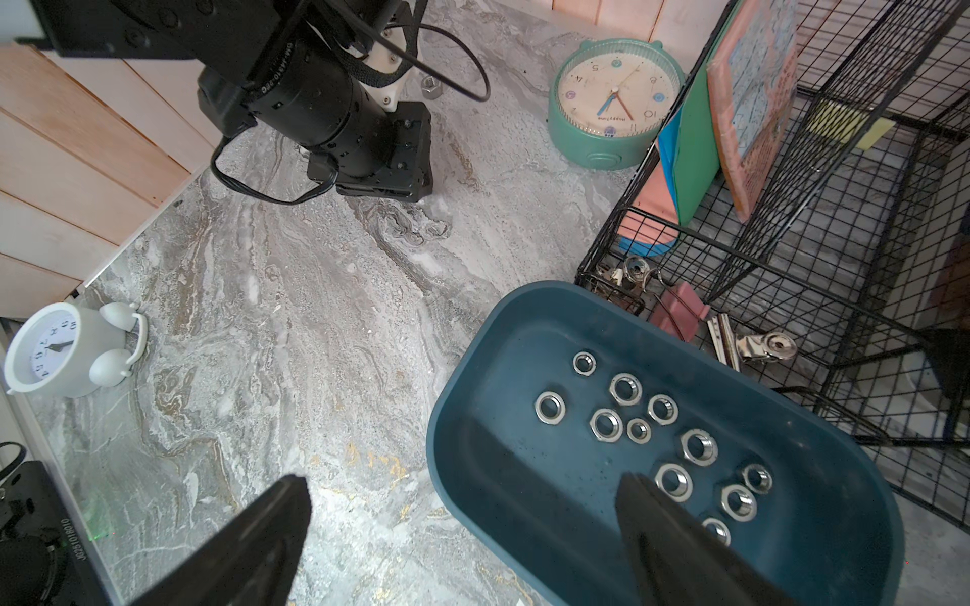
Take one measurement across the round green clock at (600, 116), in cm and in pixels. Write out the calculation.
Actual size ≈ 13.0 cm
Opposite edges: (576, 162), (640, 41)
Apparent size = √((640 − 576)² + (162 − 41)²) = 137 px
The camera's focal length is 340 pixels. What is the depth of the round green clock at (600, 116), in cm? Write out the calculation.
Depth = focal length × actual size / apparent size = 340 × 13.0 / 137 = 32.3 cm
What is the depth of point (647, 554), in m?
0.083
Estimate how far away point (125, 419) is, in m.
0.341
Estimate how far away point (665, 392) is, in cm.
26.8
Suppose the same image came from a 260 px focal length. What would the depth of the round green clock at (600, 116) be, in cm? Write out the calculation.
Depth = focal length × actual size / apparent size = 260 × 13.0 / 137 = 24.7 cm
